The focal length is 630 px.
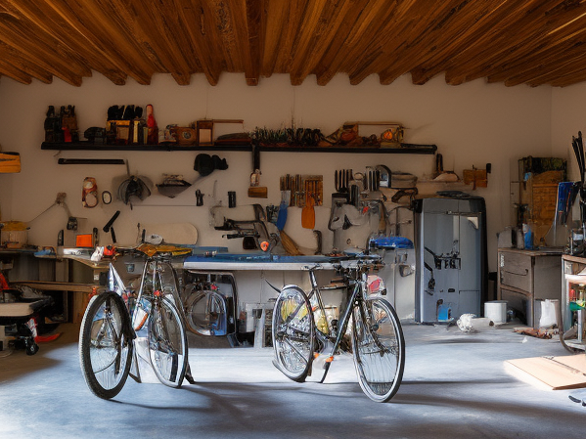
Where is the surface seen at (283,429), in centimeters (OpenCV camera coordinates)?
(-6, 121, 358)

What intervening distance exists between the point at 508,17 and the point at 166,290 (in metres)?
3.49

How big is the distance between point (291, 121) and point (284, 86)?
0.45 m

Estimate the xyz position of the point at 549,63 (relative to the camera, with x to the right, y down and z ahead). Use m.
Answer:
(2.78, -1.70, 6.82)

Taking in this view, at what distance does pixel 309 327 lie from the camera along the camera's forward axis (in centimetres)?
444

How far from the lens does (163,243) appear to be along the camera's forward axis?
769 centimetres

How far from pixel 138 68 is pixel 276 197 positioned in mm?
2255

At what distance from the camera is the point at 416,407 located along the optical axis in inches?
157

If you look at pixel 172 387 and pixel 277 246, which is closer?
pixel 172 387

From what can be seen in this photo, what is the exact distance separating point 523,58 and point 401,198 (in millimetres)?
2209

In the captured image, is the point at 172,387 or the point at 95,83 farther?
the point at 95,83

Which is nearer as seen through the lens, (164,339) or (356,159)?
(164,339)

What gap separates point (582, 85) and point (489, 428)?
5.52 m

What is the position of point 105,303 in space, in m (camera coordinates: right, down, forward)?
(-1.20, 0.54, 3.99)

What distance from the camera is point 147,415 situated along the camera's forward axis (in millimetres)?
3818

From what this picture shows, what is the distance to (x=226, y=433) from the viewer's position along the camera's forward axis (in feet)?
11.5

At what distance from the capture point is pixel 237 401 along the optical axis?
13.6 ft

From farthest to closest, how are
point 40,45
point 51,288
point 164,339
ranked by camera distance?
point 51,288, point 40,45, point 164,339

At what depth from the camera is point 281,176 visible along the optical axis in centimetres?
791

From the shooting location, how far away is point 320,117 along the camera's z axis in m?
8.00

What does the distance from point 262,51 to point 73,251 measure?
118 inches

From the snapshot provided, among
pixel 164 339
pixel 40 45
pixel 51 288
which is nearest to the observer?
pixel 164 339

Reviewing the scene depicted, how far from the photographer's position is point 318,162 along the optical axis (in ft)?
26.0
